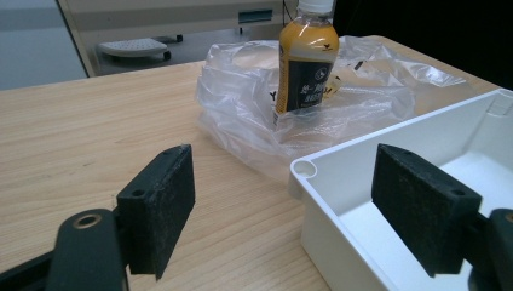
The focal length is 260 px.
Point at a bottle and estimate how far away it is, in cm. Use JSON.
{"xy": [309, 38], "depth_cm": 23.5}
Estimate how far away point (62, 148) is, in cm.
29.9
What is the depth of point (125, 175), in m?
0.28
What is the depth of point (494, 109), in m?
0.30
